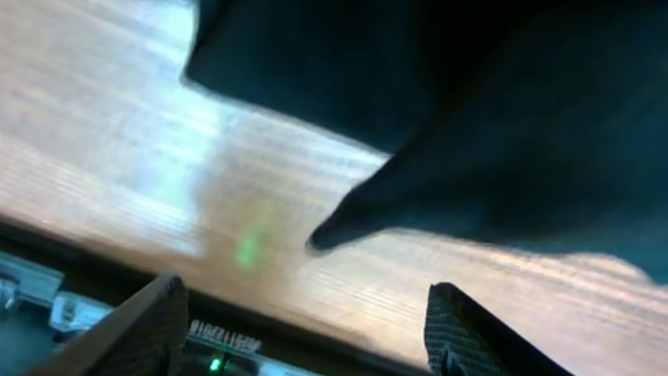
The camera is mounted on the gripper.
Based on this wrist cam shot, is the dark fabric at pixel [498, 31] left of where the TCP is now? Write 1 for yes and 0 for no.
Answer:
0
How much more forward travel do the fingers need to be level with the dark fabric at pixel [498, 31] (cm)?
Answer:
Close to 4.8 cm.
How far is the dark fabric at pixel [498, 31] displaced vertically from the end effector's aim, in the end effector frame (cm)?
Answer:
Approximately 4.6 cm up.
